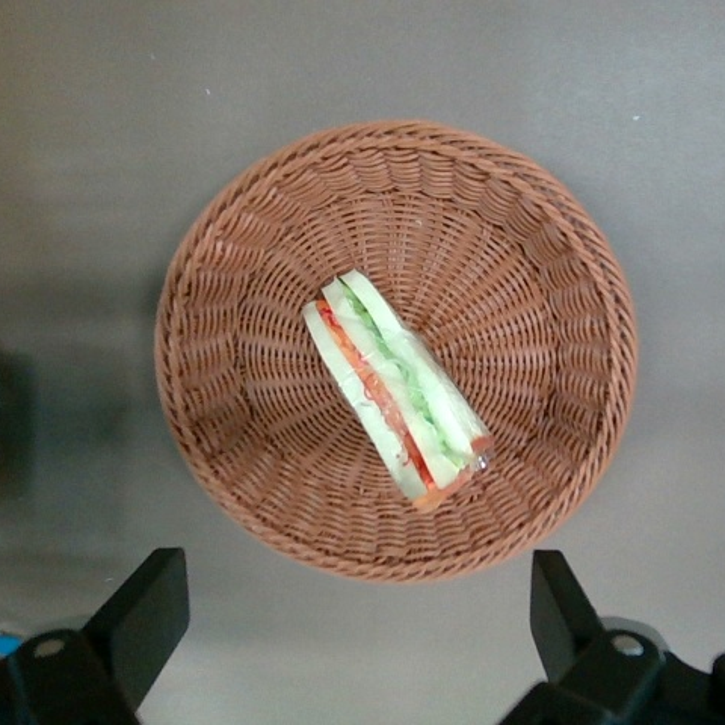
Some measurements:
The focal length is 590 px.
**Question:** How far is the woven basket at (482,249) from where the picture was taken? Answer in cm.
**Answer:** Around 37.4 cm.

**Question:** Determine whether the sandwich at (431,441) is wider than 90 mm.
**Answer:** Nope

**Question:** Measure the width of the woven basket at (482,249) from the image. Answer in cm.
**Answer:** It measures about 28.9 cm.

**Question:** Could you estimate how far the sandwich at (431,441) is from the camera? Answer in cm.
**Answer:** About 30.4 cm from the camera.

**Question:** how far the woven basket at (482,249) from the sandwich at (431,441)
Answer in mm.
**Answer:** Around 138 mm, point to point.

